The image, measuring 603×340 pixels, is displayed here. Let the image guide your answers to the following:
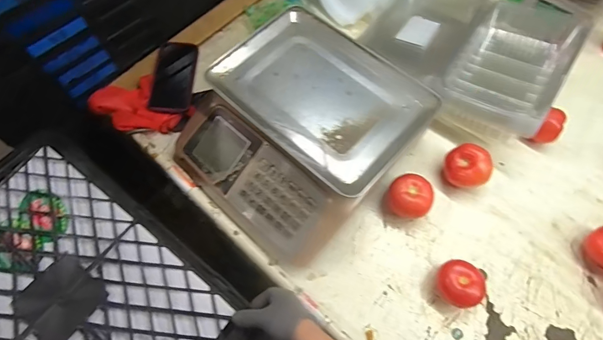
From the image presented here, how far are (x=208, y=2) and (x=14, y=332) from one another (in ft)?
2.275

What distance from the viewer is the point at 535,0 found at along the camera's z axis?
785 mm

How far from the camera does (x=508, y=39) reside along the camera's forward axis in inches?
30.38

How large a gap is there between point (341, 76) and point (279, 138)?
164 mm

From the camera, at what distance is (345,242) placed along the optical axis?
1.989ft

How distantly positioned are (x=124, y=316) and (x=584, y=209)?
776mm

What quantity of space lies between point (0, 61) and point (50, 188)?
0.213 meters

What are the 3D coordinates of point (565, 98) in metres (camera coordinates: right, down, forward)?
(0.527, -0.144, 0.757)

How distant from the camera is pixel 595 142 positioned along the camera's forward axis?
71.1 cm

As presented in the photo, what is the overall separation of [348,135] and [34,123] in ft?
1.922

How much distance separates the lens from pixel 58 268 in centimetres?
53.1

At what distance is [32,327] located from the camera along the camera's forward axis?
49.5 centimetres

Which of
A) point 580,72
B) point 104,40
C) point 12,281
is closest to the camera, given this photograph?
point 12,281

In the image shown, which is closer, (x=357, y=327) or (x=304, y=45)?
(x=357, y=327)

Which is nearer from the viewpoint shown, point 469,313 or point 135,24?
point 469,313

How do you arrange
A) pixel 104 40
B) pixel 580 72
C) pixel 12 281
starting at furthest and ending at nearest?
pixel 580 72, pixel 104 40, pixel 12 281

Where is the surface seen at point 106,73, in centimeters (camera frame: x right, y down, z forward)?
(-38.7, -19.0, 68.7)

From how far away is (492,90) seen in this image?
2.306ft

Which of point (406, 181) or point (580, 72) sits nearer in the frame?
point (406, 181)

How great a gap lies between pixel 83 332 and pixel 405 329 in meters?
0.472

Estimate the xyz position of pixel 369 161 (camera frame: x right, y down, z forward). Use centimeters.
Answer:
(10.1, -1.3, 54.6)

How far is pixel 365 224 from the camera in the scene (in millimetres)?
625

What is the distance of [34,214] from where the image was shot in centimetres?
55.5
